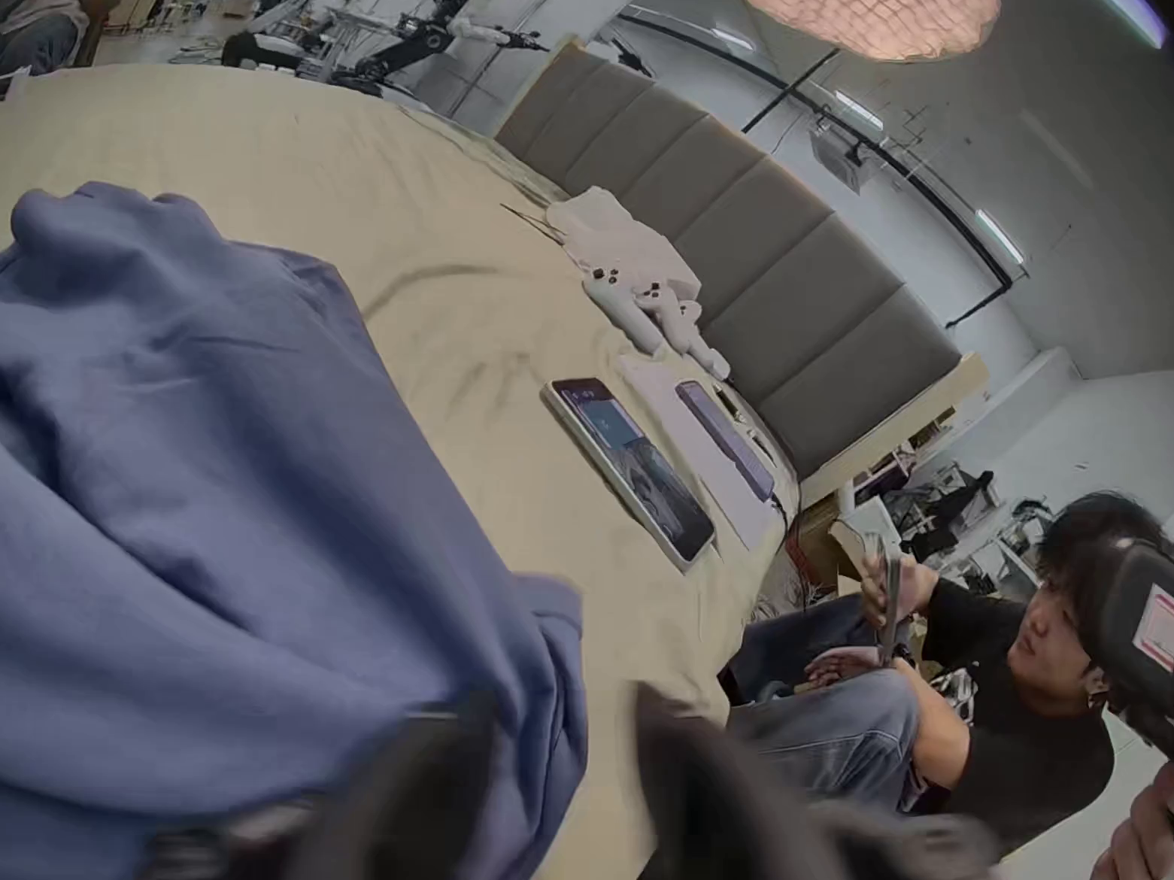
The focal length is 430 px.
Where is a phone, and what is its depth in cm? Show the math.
Position in the image: (653, 492)
Endpoints: (564, 379), (700, 552)
Size in the image = sqrt((700 - 564)^2 + (552 - 379)^2) = 220 px
True size ≈ 15.2 cm
Distance = focal length * true size / size in the image = 430 * 15.2 / 220 = 29.7 cm
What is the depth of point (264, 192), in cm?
20.4
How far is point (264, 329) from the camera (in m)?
0.129
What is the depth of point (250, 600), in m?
0.099
